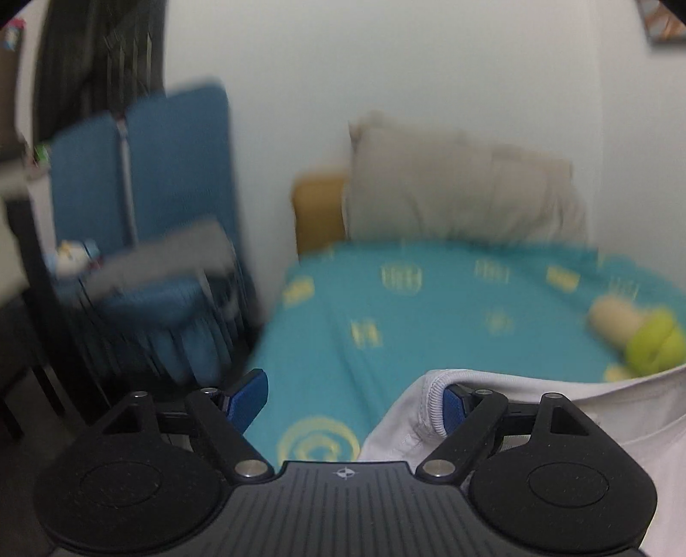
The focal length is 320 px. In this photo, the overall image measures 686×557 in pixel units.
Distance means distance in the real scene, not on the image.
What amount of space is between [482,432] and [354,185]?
0.732m

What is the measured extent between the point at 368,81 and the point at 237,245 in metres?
0.614

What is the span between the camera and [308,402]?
31.2 cm

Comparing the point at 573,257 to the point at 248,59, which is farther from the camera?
the point at 248,59

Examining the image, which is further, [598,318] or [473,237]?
[473,237]

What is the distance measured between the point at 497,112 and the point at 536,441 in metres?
1.016

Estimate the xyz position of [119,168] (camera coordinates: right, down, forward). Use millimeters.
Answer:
(-754, -430, 802)

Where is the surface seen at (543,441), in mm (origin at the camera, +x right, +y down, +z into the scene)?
(49, 36, 63)

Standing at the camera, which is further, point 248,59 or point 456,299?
point 248,59

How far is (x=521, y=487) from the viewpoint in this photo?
4.9 centimetres

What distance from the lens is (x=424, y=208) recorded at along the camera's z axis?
0.692 meters

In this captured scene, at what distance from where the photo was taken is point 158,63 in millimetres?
717

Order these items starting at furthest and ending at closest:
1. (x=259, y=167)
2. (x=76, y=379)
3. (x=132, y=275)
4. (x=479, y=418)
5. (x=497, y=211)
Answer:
(x=259, y=167) → (x=497, y=211) → (x=132, y=275) → (x=76, y=379) → (x=479, y=418)

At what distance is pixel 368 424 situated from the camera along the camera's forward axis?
277 millimetres

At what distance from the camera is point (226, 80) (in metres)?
0.744

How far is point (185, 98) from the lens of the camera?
28.45 inches

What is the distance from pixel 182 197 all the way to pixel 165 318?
45.4cm

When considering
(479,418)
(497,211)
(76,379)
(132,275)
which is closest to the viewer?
(479,418)

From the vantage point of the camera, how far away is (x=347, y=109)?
2.586ft

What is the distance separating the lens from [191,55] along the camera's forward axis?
0.699 meters

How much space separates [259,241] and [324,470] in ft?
3.102

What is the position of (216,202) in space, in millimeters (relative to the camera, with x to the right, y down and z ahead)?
(-378, -275, 849)

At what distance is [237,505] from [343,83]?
95.7cm
